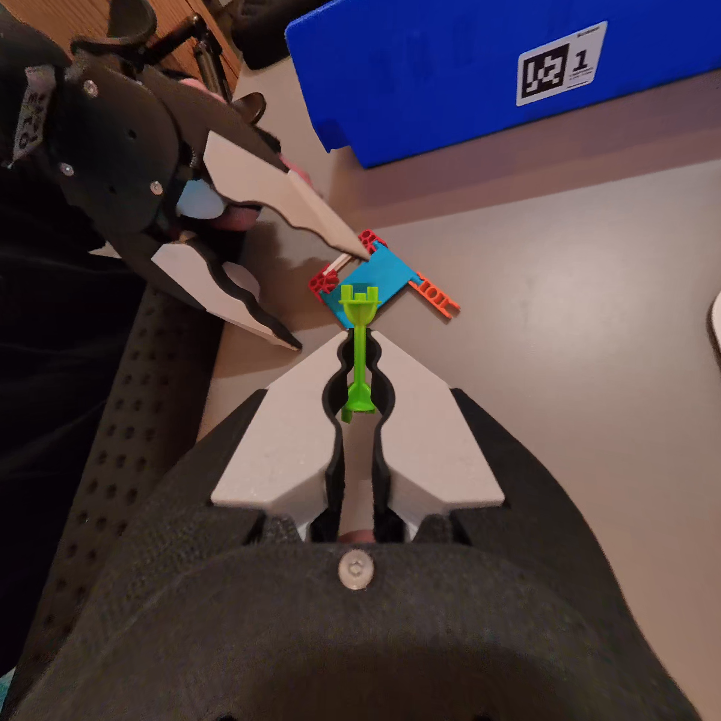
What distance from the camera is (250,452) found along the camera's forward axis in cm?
7.3

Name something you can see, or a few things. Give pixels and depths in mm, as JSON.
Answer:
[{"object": "dark perforated mat", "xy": [117, 429], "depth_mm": 243}, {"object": "blue bin", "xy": [468, 78], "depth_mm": 182}, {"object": "blue panel", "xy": [386, 269], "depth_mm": 208}, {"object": "light green flanged rod", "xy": [358, 351], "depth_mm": 127}]

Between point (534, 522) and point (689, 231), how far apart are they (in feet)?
0.61

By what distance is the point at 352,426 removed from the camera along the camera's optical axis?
0.19 meters

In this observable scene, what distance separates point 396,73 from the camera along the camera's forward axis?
0.18 m

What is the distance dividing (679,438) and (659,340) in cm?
4.5

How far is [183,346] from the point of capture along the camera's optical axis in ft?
0.81

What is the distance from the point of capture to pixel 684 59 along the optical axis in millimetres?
166

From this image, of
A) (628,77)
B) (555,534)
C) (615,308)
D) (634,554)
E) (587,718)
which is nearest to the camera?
(587,718)

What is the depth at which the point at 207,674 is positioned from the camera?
3.9cm

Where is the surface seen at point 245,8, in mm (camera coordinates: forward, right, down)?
(366, -140, -426)

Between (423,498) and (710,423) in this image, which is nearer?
(423,498)

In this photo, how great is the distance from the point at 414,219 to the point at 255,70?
0.37m

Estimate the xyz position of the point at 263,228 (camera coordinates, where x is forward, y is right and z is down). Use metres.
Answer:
(0.285, -0.091, -0.125)

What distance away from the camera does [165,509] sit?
0.06 m

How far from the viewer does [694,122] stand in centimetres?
16.6

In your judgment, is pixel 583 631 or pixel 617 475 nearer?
pixel 583 631

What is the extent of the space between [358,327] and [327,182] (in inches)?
8.04
